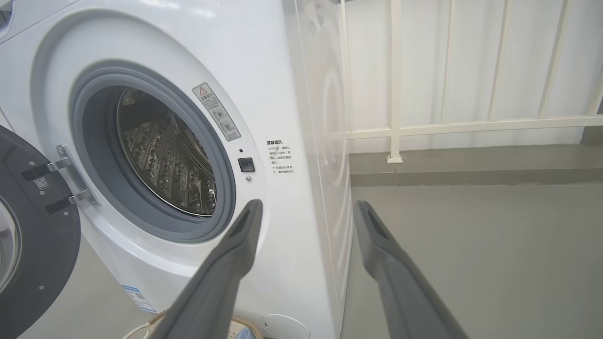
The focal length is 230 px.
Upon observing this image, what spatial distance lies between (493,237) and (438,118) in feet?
2.091

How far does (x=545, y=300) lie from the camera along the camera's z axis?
1.714 feet

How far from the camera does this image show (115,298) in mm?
776

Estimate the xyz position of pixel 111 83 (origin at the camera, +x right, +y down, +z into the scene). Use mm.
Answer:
(-281, -156, 339)

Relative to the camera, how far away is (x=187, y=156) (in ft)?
2.583

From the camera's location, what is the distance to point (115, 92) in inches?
16.44

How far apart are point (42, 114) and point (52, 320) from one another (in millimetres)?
752

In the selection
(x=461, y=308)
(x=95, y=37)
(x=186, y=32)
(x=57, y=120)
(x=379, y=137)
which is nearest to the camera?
(x=186, y=32)

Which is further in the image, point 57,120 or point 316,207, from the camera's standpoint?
point 57,120

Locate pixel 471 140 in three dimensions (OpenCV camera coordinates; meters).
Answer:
(0.869, -0.237, 1.149)

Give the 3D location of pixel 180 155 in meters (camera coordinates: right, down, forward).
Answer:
(-0.398, -0.108, 0.773)

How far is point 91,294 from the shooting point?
81.0 cm

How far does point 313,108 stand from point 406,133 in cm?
99.7

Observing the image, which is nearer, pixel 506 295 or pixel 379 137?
pixel 506 295

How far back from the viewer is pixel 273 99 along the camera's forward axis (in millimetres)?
268

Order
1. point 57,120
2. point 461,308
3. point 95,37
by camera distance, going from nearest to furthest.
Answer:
point 95,37 < point 57,120 < point 461,308

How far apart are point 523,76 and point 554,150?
0.375 m

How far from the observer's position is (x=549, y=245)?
65.6 centimetres

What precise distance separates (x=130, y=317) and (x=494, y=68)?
5.323 feet

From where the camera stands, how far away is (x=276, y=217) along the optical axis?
0.354 m

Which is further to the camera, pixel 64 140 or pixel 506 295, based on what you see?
pixel 506 295

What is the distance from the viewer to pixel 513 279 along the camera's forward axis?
588 mm

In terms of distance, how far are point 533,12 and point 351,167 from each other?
0.921 metres
